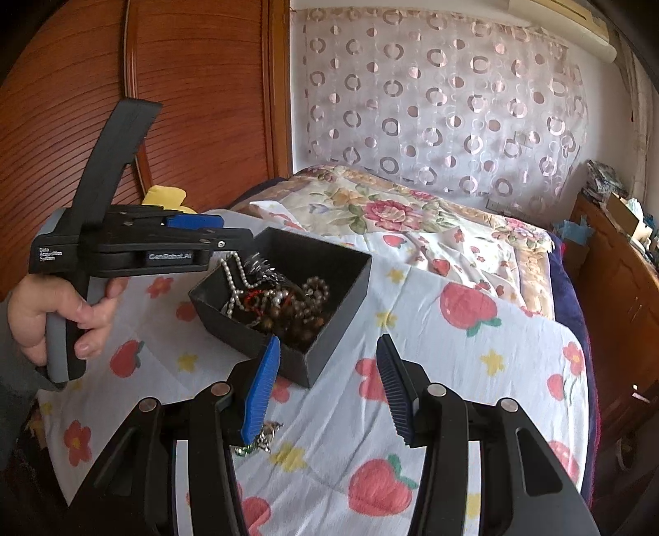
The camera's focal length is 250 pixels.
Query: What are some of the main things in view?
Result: In view are a bed with patterned covers, an open box of beaded jewelry, a hand holding a black gripper, a curtain with ring shapes, and wooden furniture.
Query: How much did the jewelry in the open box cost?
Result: The photo doesn't show what the jewelry cost, so I can't tell.
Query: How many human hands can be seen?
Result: There is one human hand in view.
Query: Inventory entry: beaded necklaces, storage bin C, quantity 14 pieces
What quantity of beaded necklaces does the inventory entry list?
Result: The entry lists 14 pieces.
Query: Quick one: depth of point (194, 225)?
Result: roughly 20.8 cm
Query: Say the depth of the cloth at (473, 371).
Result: roughly 20.4 cm
